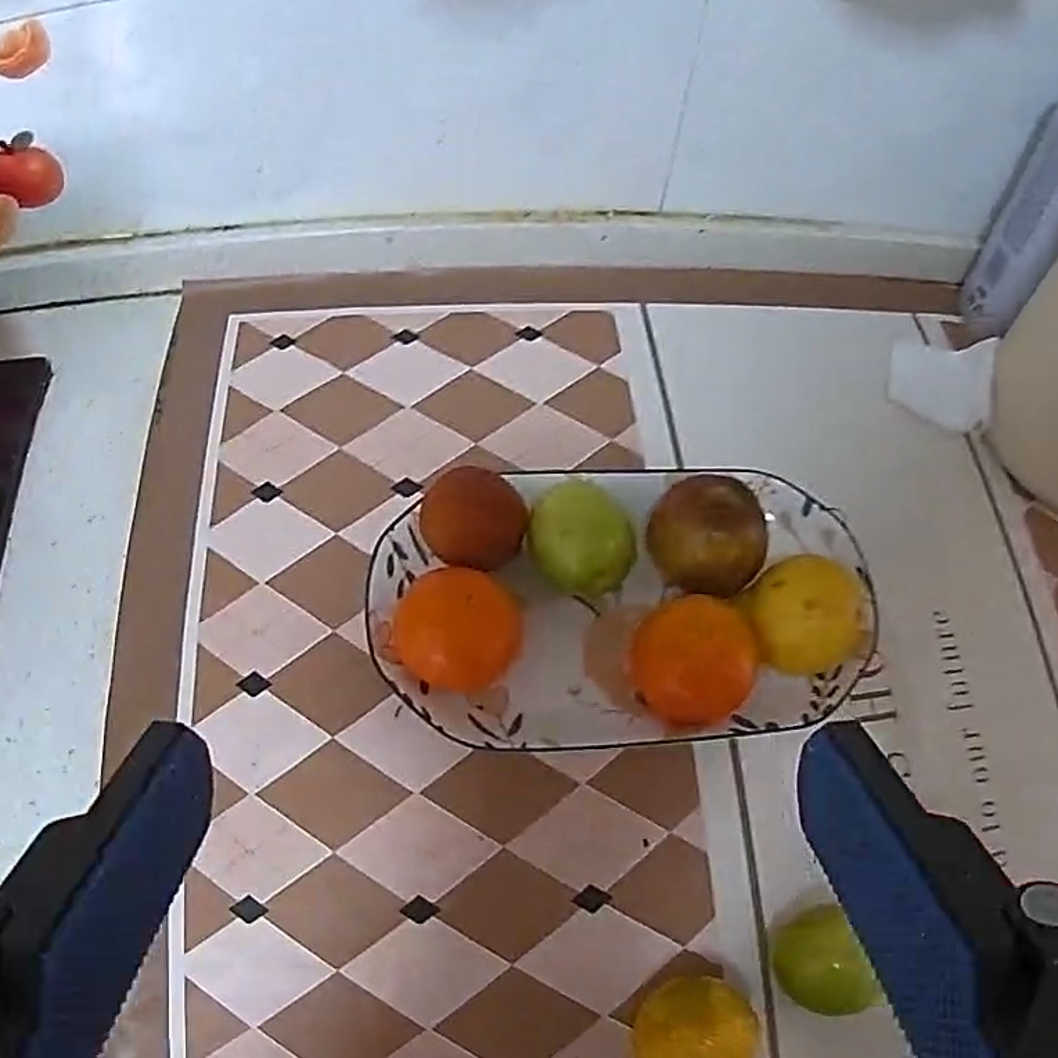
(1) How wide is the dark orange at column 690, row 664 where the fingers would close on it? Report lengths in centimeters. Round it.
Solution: A grasp on the dark orange at column 690, row 664 requires a jaw opening of about 6 centimeters.
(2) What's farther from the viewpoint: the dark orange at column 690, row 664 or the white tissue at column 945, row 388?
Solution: Seen from the camera, of the dark orange at column 690, row 664 and the white tissue at column 945, row 388 the further one is the white tissue.
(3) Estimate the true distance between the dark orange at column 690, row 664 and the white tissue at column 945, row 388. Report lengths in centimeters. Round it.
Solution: The real-world distance between the dark orange at column 690, row 664 and the white tissue at column 945, row 388 is approximately 32 centimeters.
